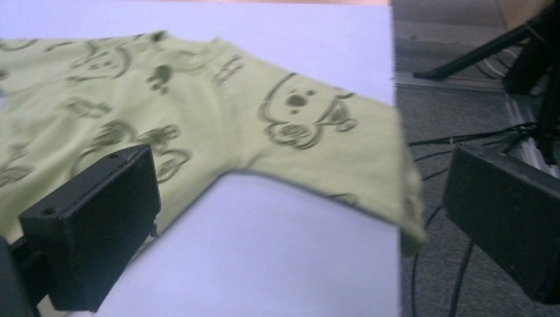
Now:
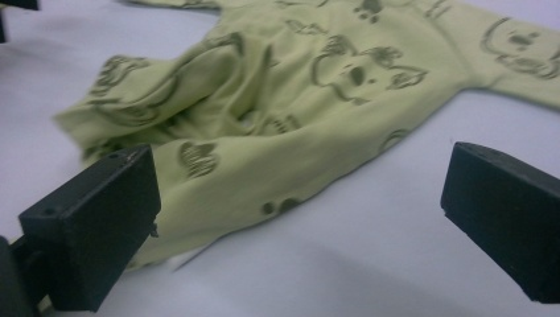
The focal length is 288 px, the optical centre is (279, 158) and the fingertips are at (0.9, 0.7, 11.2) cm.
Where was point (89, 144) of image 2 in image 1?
out of view
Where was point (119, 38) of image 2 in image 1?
out of view
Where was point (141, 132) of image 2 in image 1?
out of view
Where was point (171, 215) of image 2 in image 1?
out of view
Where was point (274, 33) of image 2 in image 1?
[45, 127]
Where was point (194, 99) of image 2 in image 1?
out of view
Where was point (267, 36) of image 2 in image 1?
[38, 131]
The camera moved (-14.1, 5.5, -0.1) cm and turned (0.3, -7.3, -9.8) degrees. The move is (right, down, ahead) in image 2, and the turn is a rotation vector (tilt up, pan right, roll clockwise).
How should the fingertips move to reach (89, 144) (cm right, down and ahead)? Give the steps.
Same point in image 1: out of view, so can't triangulate
Depth ≈ 17.6 cm
Right of the camera ≈ -11.8 cm
Down from the camera ≈ -0.9 cm
From the fingertips = (right, down, depth) - fingertips = (-11.8, -0.9, 17.6) - (0.9, 0.7, 11.2) = (-12.7, -1.6, 6.4) cm
If I closed now, would that point be between the fingertips? no
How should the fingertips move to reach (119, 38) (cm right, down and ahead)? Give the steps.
Same point in image 1: out of view, so can't triangulate
Depth ≈ 28.2 cm
Right of the camera = (x - centre x) · depth / focal length = (119 - 279) · 28.2 / 288 = -15.7 cm
Down from the camera = (y - centre y) · depth / focal length = (38 - 158) · 28.2 / 288 = -11.8 cm
From the fingertips = (right, down, depth) - fingertips = (-15.7, -11.8, 28.2) - (0.9, 0.7, 11.2) = (-16.6, -12.5, 17.0) cm
If I closed now, would that point be between the fingertips? no
